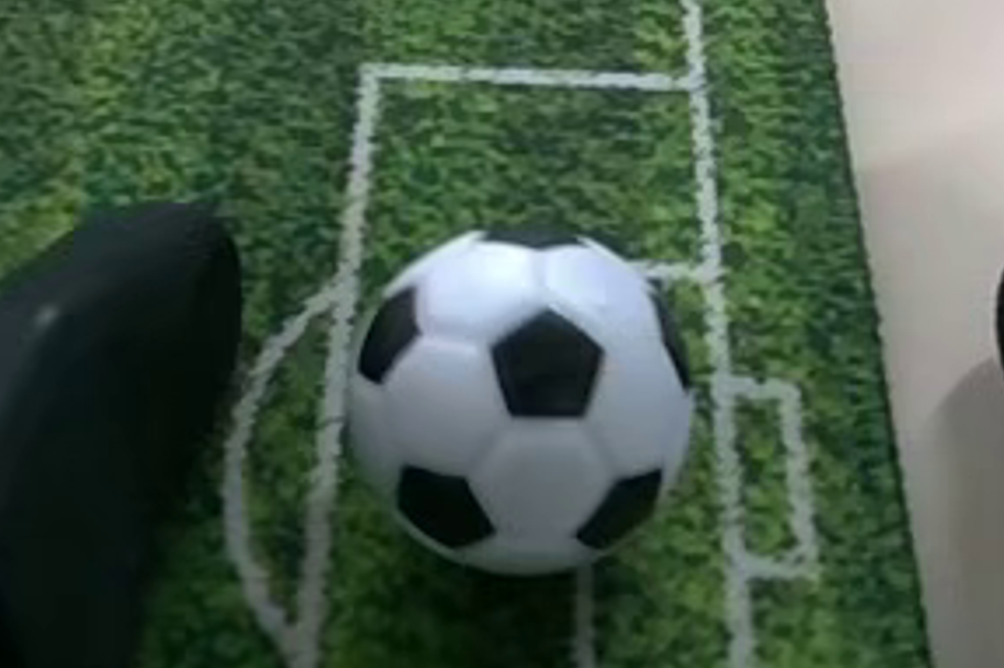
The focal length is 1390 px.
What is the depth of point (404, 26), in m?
0.131
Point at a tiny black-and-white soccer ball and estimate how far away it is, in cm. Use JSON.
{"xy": [515, 375], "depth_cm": 8.5}
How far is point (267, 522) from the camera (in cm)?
10.0
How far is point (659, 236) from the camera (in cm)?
11.7
